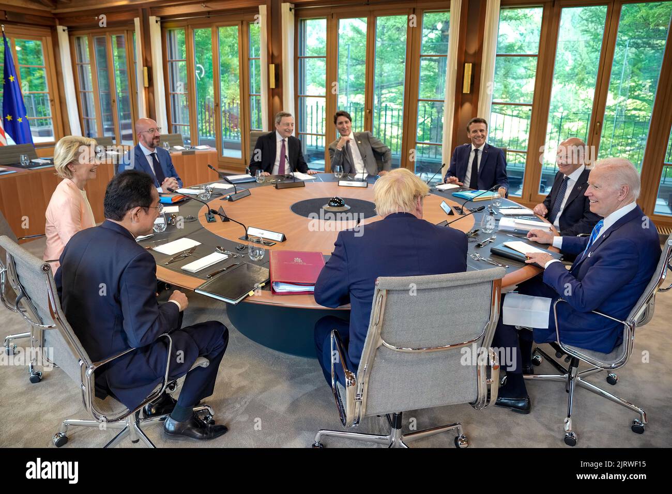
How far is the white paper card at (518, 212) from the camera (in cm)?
352.1
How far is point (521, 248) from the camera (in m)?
2.752
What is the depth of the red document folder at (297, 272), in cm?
230.5
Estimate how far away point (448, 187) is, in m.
4.395
